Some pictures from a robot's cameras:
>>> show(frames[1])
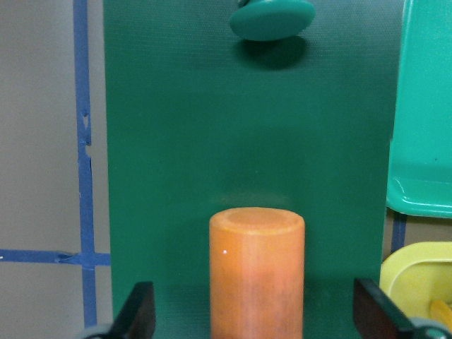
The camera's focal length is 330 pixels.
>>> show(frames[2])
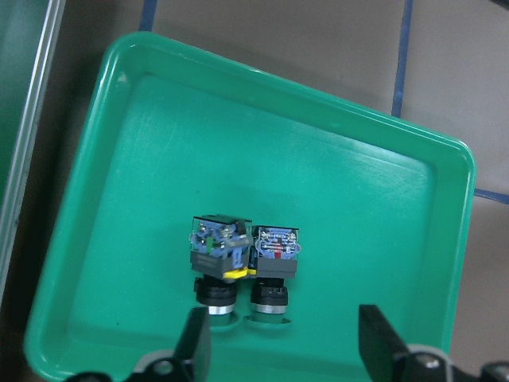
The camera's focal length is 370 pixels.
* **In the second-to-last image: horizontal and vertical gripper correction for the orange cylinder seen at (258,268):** 0.1 cm to the right; 1.8 cm up
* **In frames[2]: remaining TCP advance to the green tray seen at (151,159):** 13.6 cm
